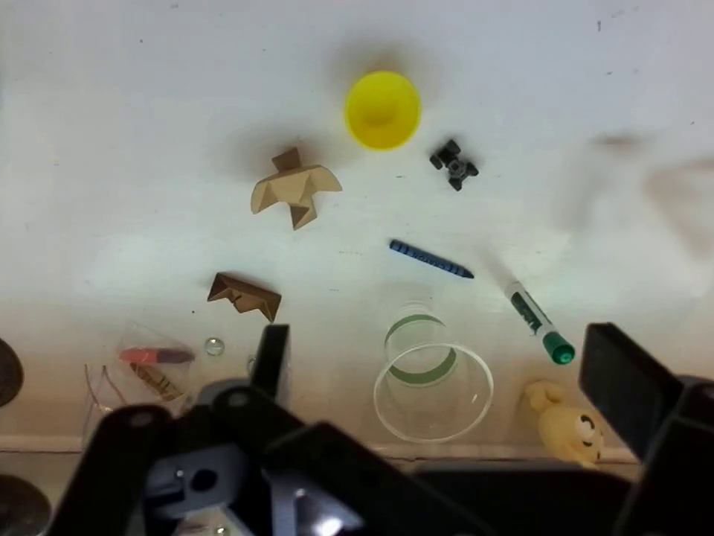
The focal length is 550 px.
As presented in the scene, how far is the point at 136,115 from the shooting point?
441mm

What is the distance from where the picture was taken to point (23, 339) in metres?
0.516

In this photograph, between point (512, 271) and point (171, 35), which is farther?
point (512, 271)

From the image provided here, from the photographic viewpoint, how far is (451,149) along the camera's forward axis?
0.457 m

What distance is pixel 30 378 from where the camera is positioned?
534 mm

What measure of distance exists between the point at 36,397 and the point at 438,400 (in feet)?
1.337

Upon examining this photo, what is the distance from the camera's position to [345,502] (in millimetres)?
80

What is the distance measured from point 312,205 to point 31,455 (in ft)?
1.360

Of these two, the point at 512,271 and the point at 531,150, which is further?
the point at 512,271

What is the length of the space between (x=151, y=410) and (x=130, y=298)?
0.431 m

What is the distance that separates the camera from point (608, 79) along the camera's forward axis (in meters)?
0.451

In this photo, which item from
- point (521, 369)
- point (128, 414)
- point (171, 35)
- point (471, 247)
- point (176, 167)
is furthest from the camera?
point (521, 369)

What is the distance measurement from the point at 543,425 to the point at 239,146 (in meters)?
0.391

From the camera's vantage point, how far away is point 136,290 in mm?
500

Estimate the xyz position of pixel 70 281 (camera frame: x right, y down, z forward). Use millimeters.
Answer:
(-265, 12, 495)

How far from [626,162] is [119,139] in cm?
43.0

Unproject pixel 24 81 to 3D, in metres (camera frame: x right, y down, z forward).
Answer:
(-0.265, -0.149, 0.427)

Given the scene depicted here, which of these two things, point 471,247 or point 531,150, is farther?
point 471,247

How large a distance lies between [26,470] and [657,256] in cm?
67.7

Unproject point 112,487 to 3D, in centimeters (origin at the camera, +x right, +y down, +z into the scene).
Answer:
(-4.0, 3.6, 8.8)

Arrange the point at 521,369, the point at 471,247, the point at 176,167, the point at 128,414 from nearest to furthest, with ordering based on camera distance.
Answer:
the point at 128,414 < the point at 176,167 < the point at 471,247 < the point at 521,369

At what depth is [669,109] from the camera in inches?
18.25

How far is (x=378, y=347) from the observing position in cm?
53.6
